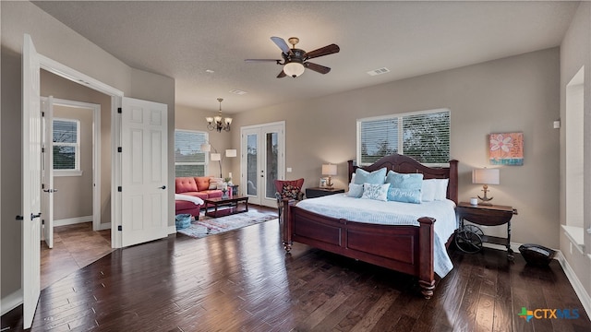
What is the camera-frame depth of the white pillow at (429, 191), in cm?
402.3
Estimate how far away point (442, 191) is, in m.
4.074
